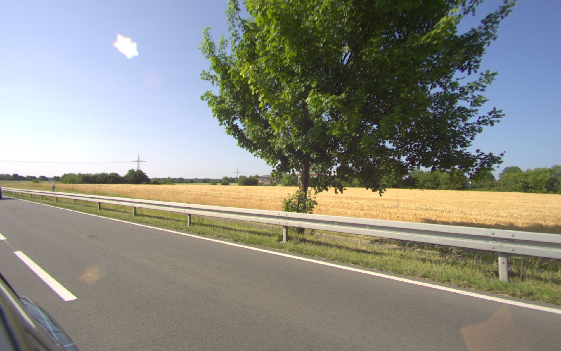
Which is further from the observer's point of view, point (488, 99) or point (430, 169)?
point (430, 169)

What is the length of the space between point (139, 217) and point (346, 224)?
997 centimetres

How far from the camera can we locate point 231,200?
2632 centimetres

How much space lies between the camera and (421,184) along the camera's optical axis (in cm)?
917

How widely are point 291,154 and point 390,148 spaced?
310 cm

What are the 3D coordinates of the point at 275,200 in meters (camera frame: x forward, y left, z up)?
(26.07, 0.03, -2.24)

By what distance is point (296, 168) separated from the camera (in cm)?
1047

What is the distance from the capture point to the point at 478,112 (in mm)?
7330

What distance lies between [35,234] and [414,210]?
19.2m

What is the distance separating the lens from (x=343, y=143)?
24.6 ft

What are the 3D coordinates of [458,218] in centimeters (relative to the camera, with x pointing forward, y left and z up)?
(1583, -992, -231)

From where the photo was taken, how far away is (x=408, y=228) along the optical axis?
1382cm

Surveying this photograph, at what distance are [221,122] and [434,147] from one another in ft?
21.3

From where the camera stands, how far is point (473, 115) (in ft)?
24.5

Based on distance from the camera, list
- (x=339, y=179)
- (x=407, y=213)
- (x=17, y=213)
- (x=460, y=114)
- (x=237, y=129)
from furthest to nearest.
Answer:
1. (x=407, y=213)
2. (x=17, y=213)
3. (x=237, y=129)
4. (x=339, y=179)
5. (x=460, y=114)

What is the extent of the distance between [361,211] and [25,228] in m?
16.9

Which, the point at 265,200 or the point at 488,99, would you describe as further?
the point at 265,200

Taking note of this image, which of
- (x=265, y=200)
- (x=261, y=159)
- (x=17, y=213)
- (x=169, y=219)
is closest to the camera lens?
(x=169, y=219)

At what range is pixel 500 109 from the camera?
8.17 m

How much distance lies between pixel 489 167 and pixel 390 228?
22.6 feet

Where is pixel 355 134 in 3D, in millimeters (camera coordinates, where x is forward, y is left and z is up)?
(7079, -1934, 936)

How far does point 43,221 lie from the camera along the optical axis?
10874 mm

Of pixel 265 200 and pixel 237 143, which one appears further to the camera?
pixel 265 200
